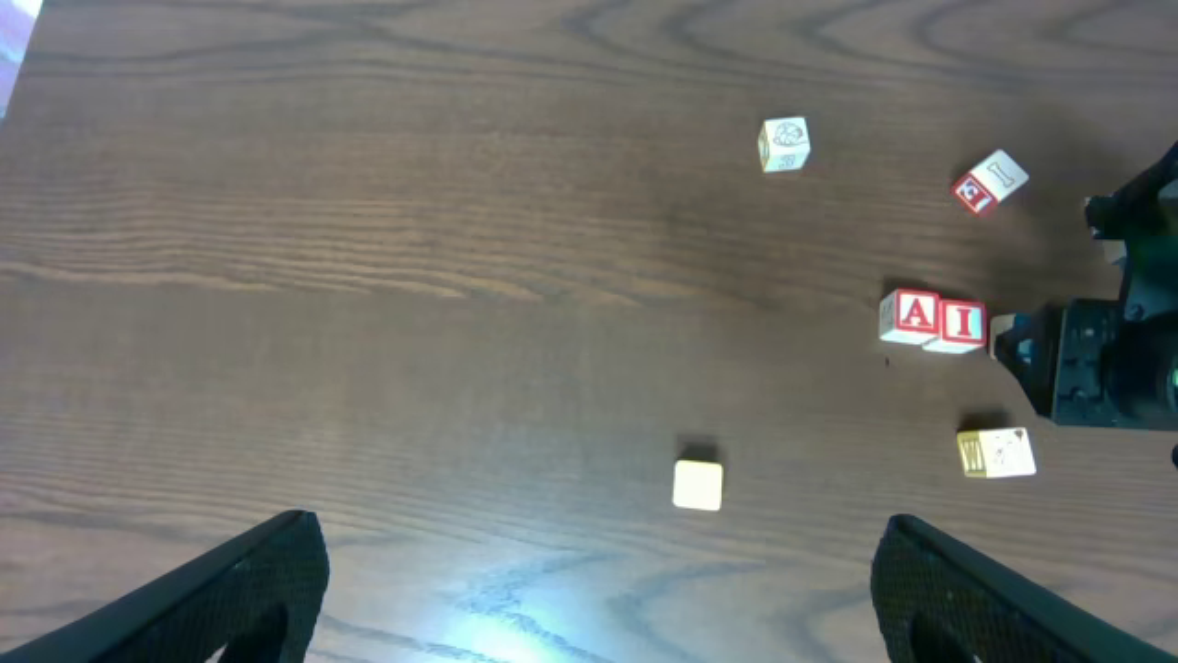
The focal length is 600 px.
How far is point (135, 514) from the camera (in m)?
0.45
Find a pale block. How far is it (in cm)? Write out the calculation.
Pixel: (996, 450)
Edge pixels: (994, 429), (998, 477)
Size in the image = √((998 - 994)² + (477 - 429)²) = 48 px
True size ≈ 3.0 cm
Depth = focal length × true size / size in the image = 600 × 3.0 / 48 = 37.5 cm
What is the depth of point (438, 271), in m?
0.47
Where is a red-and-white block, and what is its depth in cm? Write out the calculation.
Pixel: (910, 306)
Edge pixels: (909, 290), (909, 343)
Size in the image = 343 - 290 = 53 px
True size ≈ 3.7 cm
Depth = focal length × true size / size in the image = 600 × 3.7 / 53 = 41.9 cm
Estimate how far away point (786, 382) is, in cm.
43.4
